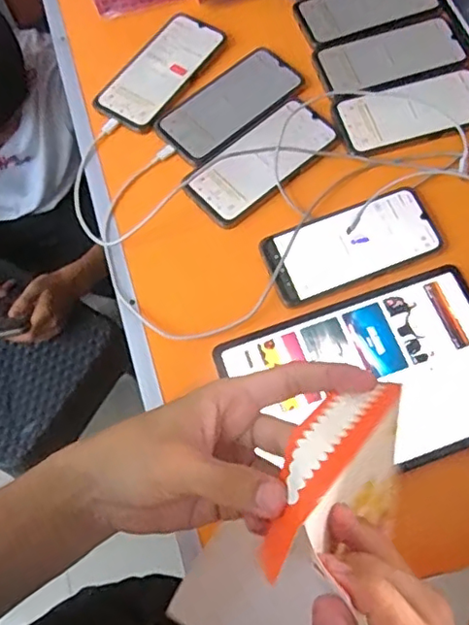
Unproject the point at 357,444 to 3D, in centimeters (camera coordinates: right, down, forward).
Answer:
(5.9, 6.3, 27.7)

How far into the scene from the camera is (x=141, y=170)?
640 mm

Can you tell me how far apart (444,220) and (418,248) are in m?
0.041

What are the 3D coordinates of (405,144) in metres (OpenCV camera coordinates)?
(0.183, -0.181, 0.613)

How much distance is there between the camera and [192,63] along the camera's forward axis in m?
0.679

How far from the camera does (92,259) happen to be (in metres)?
0.967

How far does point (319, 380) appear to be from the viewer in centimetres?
30.5

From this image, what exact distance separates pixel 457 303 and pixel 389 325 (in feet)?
0.227

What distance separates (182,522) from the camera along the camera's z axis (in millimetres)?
326

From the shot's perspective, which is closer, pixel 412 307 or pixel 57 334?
pixel 412 307

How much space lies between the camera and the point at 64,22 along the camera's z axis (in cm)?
72.6

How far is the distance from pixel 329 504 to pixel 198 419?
0.082 m

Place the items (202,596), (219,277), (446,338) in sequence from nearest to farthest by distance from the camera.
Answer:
(202,596) → (446,338) → (219,277)

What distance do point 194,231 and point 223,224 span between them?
0.031 m

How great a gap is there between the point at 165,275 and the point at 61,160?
2.176 feet

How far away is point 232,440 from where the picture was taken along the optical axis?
0.311m

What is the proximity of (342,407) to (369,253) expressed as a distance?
11.93 inches

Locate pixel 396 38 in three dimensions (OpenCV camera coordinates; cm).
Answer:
(19.0, -32.1, 66.8)

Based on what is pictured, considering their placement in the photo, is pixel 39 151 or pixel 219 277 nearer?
pixel 219 277

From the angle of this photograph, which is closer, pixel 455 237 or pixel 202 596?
pixel 202 596

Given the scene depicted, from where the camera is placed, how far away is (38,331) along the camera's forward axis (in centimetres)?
88.0

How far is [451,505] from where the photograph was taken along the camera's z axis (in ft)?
1.534

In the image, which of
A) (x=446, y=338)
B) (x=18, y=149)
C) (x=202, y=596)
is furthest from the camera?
(x=18, y=149)
